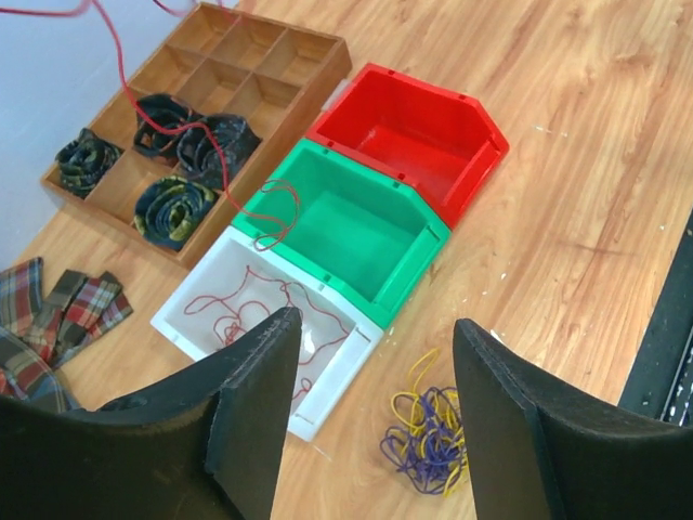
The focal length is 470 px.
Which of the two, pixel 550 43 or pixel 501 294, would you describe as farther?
pixel 550 43

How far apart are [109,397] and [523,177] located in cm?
51.0

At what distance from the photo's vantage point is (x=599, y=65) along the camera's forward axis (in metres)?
0.545

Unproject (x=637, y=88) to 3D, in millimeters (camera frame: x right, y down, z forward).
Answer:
(338, -199, 518)

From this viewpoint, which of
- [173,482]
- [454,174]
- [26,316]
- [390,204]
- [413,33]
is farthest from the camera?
[413,33]

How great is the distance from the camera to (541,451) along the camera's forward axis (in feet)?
0.217

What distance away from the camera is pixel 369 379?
1.489ft

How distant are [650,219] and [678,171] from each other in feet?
0.218

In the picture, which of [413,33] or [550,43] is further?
[413,33]

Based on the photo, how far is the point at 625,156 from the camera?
0.486 meters

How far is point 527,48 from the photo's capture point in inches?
22.95

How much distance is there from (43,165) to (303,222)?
35.4 cm

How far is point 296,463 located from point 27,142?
1.649ft

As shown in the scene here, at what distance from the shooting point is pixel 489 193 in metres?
0.508

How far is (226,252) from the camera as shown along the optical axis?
47.4cm

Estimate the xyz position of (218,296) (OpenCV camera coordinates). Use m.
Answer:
(-0.133, 0.038, 0.497)

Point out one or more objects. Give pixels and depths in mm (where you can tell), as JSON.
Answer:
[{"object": "red cable", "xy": [225, 183]}, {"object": "white bin", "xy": [335, 399], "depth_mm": 421}]

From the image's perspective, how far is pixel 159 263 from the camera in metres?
0.576
